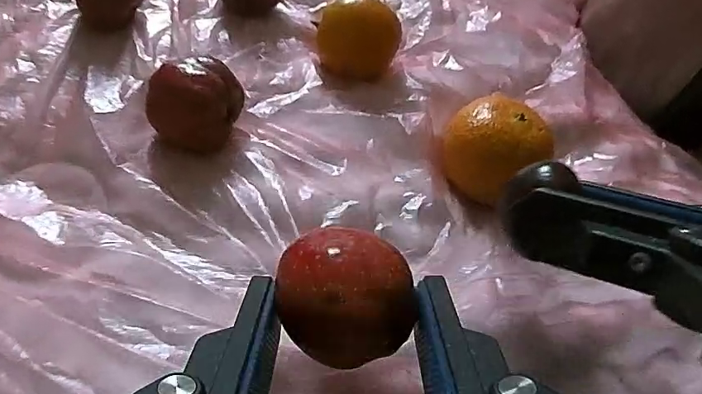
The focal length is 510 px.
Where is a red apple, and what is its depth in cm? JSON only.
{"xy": [345, 296], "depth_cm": 10.2}
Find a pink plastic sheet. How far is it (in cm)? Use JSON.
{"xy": [10, 232], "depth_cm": 13.6}
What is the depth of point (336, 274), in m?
0.103
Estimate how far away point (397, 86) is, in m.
0.217
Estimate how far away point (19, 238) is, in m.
0.136
